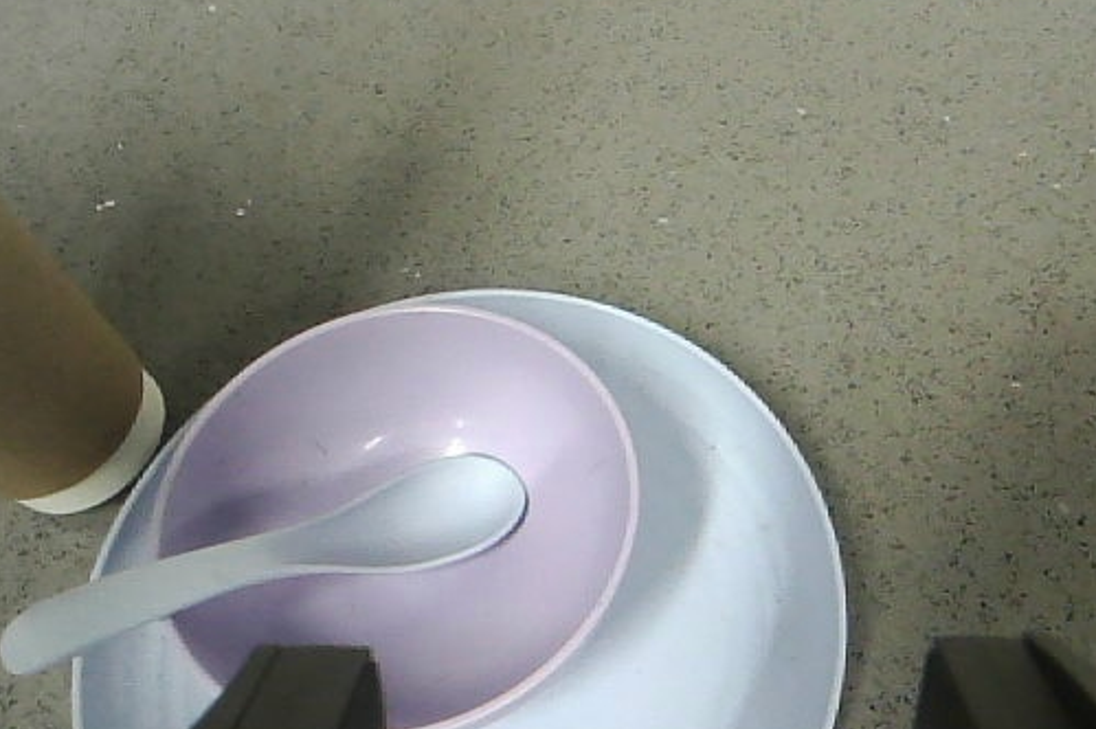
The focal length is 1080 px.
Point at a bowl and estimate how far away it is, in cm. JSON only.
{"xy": [378, 391], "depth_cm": 35.0}
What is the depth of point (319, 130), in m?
0.460
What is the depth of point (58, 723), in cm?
33.4
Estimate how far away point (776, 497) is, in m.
0.343
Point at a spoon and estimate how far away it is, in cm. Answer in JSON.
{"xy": [457, 506], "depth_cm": 35.4}
